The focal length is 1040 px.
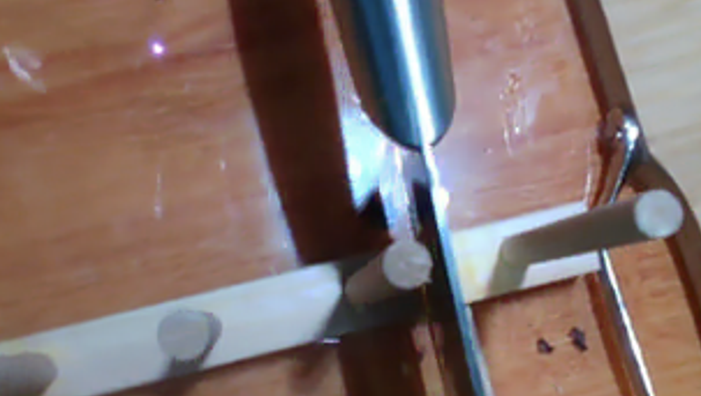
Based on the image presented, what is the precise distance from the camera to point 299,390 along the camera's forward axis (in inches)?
11.14

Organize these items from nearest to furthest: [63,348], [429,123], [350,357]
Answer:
1. [429,123]
2. [63,348]
3. [350,357]

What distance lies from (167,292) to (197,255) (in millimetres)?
13

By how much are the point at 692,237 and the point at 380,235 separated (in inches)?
3.32

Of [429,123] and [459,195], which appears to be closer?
[429,123]

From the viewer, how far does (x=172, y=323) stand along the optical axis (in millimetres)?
258

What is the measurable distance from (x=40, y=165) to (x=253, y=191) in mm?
59

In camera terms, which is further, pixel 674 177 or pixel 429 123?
pixel 674 177

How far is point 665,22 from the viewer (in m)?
0.291

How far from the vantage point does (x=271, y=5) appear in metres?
0.299

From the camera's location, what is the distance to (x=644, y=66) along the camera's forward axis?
289 millimetres

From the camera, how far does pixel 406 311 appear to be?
0.923ft

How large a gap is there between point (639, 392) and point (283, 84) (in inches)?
5.13

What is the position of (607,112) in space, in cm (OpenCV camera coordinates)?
(7.2, -2.4, 29.7)

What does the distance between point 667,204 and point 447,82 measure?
1.80 inches

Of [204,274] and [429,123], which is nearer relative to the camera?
[429,123]

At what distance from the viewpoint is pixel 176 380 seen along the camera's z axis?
0.280 m

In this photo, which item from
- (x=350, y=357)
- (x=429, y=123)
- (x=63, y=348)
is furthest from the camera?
(x=350, y=357)

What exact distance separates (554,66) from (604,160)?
3.1 cm

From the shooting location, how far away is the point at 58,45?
292 millimetres

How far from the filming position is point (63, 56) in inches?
11.47

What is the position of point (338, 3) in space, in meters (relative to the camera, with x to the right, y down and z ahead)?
(-0.002, -0.037, 0.200)

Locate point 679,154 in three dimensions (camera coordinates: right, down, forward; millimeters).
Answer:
(88, -12, 286)
